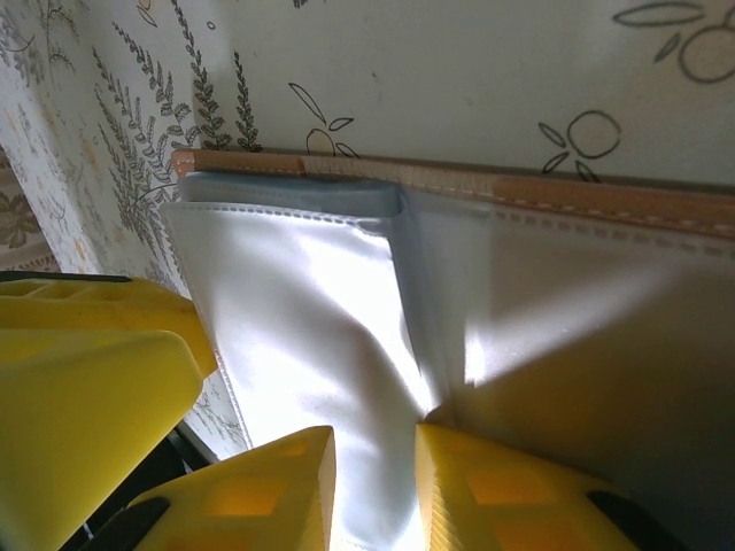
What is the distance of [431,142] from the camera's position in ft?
0.228

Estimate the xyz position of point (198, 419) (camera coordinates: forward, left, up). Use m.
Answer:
(0.282, 0.109, -0.091)

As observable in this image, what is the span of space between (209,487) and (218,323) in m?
0.060

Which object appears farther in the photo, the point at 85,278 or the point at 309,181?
the point at 85,278

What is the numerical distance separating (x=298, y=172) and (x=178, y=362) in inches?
1.82

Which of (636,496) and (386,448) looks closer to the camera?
(636,496)

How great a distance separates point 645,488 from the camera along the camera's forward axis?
2.64 inches

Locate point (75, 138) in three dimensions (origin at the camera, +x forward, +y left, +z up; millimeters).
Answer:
(223, 149, 69)

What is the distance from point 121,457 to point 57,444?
1.1 cm

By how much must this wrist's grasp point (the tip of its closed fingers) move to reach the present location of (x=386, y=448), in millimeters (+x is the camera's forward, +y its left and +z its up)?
(10, -2, -4)

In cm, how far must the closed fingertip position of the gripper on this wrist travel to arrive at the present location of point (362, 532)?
5.1

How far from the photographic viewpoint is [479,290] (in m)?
0.072

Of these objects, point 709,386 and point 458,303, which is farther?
point 458,303

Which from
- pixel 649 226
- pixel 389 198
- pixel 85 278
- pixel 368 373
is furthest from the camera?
pixel 85 278

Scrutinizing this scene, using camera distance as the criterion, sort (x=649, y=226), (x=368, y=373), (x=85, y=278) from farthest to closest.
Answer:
(x=85, y=278) → (x=368, y=373) → (x=649, y=226)

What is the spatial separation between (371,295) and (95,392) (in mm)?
53

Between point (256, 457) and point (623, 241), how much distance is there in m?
0.065

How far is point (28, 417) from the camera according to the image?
0.072 m

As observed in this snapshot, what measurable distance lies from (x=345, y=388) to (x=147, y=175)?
0.120 meters

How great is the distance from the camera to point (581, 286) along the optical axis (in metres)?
0.060

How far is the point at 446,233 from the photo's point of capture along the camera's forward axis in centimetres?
7.2

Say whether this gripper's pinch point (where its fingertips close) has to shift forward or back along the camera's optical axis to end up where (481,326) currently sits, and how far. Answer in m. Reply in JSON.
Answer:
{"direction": "back", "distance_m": 0.018}

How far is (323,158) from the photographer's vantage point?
0.291 ft

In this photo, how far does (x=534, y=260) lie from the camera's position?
63 mm

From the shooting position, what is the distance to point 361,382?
0.320 ft

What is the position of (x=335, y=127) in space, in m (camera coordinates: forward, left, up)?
(0.084, 0.007, 0.027)

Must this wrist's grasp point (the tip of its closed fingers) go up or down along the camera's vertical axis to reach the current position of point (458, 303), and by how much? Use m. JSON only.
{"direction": "up", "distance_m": 0.031}
